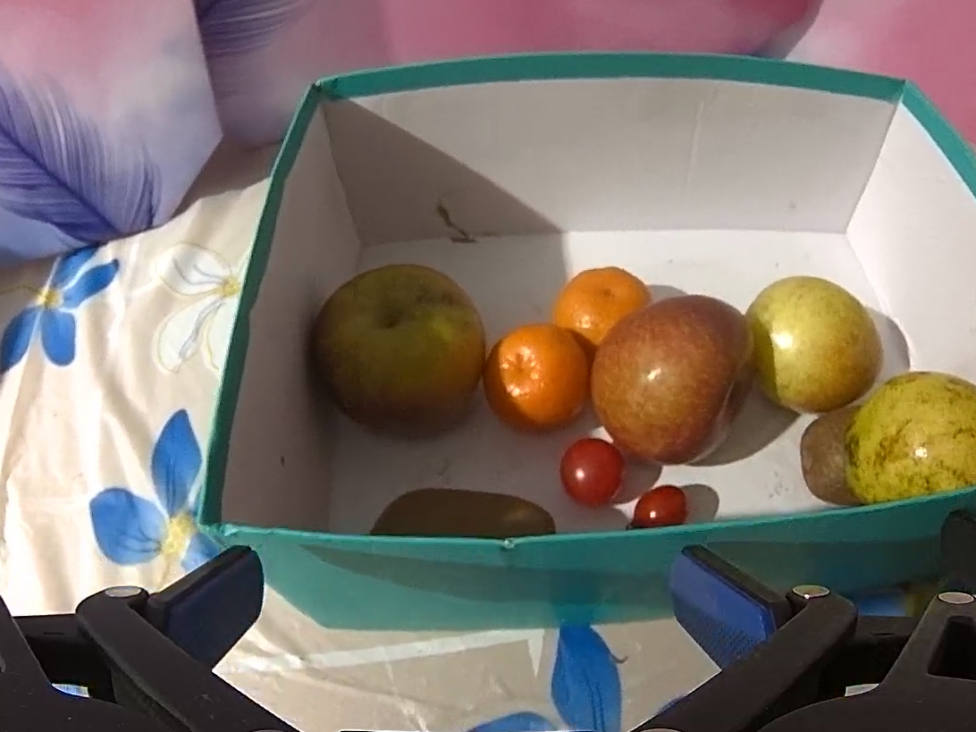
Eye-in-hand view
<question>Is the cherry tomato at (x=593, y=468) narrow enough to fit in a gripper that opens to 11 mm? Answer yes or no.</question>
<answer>No.</answer>
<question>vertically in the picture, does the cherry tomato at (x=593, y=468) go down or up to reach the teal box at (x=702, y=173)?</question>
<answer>Up.</answer>
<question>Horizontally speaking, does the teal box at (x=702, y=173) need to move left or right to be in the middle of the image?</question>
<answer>Left.</answer>
